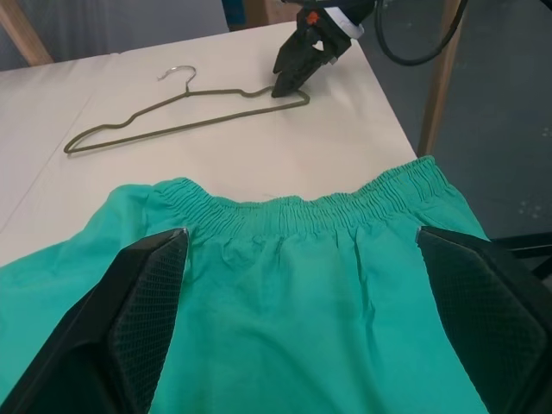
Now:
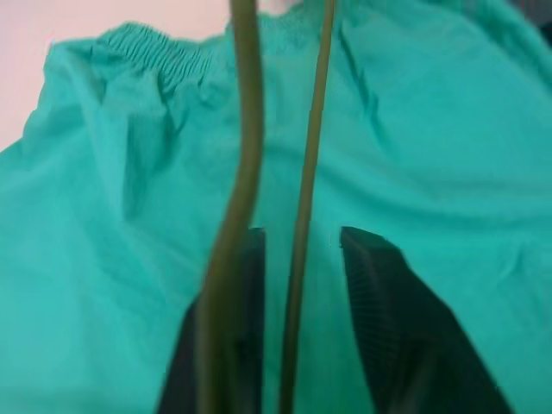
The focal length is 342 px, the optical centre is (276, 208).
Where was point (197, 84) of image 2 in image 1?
[223, 245]
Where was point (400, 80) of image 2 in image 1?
[397, 298]
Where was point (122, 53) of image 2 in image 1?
[171, 203]
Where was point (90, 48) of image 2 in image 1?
[147, 196]
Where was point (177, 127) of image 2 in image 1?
[194, 277]
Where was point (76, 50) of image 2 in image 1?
[134, 196]
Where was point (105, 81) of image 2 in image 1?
[148, 224]
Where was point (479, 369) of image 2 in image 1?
on the gripper
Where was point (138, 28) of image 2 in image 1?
[192, 184]
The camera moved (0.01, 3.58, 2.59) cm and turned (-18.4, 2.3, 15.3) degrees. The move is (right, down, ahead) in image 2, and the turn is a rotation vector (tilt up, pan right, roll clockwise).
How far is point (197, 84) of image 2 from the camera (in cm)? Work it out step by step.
Match in image 1: (223, 245)
Lens distortion: small
Without the rotation = (223, 245) rotated by (18.4, -2.3, -15.3) degrees = (205, 150)
Shift in y = 150 - 84 = 66 px
Pixels from centre = 150 - 208 = -58 px
Depth = (focal length * move down - pixels from centre * move ahead) / shift = (342 * 3.58 - (-58) * 2.59) / 66 = (1224.36 - (-150.22)) / 66 = 1374.58 / 66 = 20.8 cm
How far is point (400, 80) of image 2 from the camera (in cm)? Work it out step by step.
Match in image 1: (397, 298)
Lens distortion: small
Without the rotation = (397, 298) rotated by (18.4, -2.3, -15.3) degrees = (384, 155)
Shift in y = 155 - 80 = 75 px
Pixels from centre = 155 - 208 = -53 px
Depth = (focal length * move down - pixels from centre * move ahead) / shift = (342 * 3.58 - (-53) * 2.59) / 75 = (1224.36 - (-137.27)) / 75 = 1361.63 / 75 = 18.2 cm
